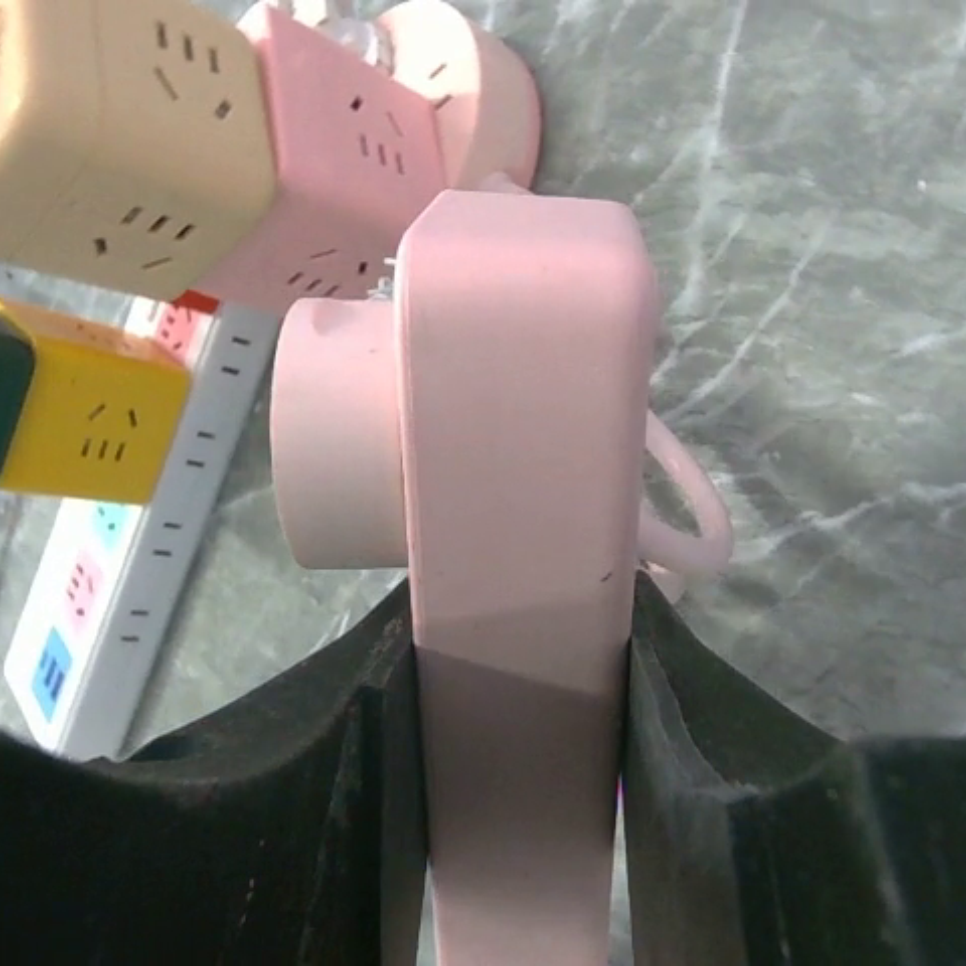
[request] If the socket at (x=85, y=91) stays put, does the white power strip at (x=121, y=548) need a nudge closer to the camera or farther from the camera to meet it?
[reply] Closer.
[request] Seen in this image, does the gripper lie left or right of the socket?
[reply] Right.
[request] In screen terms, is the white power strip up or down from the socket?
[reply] Down.
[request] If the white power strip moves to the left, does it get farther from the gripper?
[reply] Yes.
